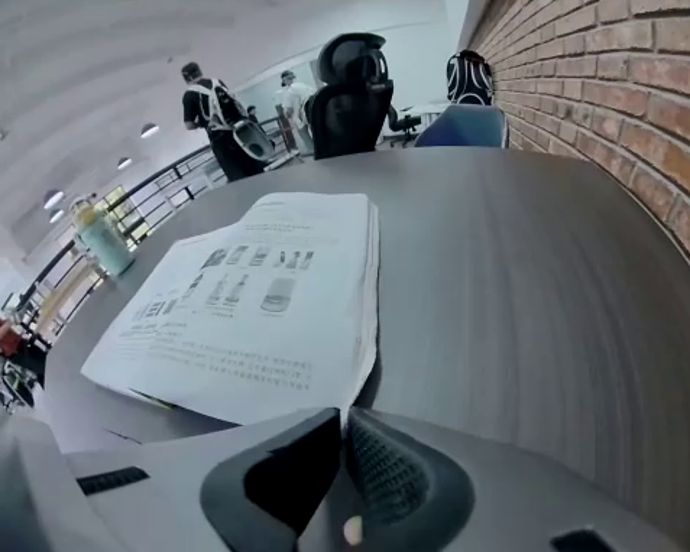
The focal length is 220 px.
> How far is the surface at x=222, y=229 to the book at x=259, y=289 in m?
Approximately 0.223 m.
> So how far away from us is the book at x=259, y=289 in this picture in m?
Depth: 0.189 m.
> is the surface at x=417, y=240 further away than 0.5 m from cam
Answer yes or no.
No
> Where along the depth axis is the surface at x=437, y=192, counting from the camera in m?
About 0.276 m.
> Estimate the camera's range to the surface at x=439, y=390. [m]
Estimated at 0.105 m.
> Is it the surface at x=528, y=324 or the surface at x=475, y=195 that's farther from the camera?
The surface at x=475, y=195.
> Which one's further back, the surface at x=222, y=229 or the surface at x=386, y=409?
It's the surface at x=222, y=229.
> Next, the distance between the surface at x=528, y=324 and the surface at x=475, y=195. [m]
Approximately 0.196 m.
